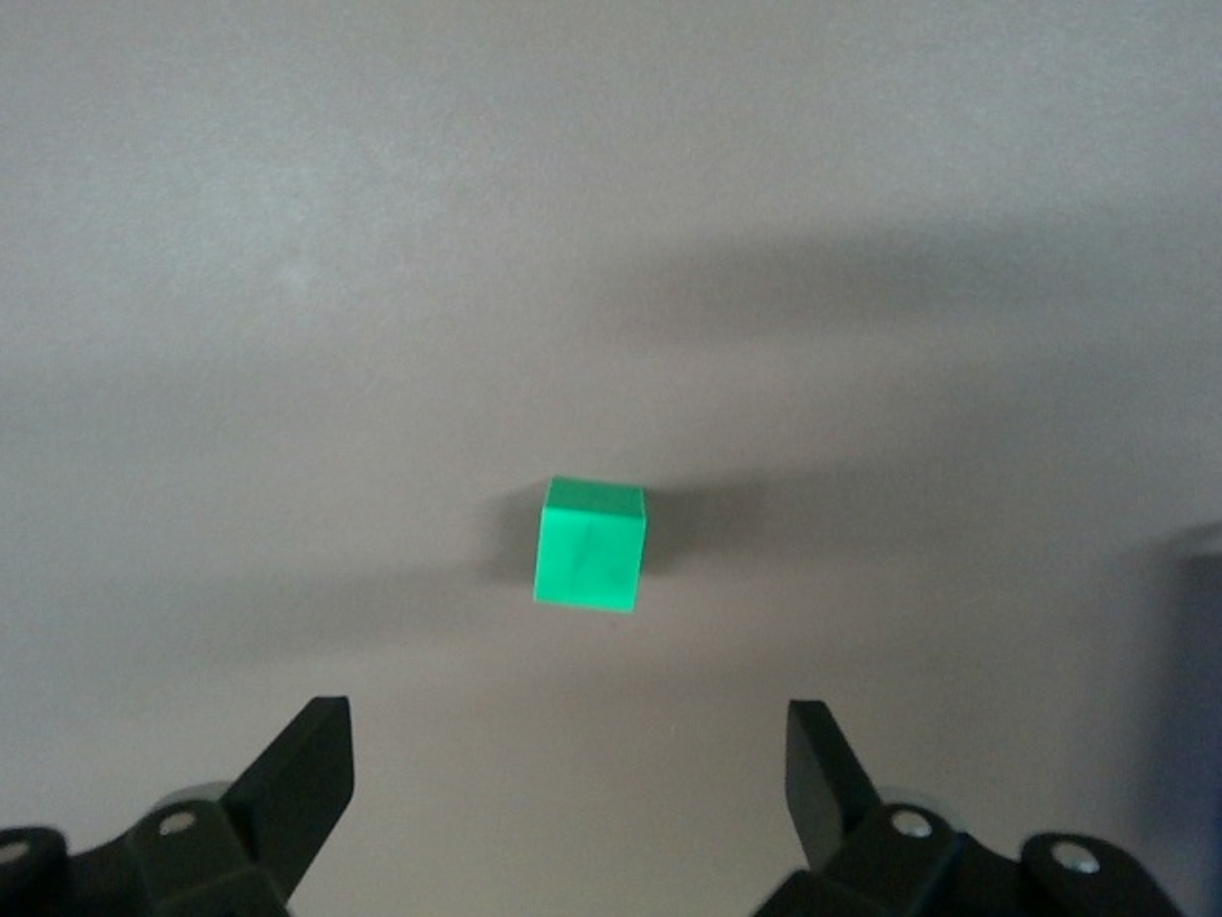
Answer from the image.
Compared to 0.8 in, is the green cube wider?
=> yes
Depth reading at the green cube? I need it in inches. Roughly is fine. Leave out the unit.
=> 9
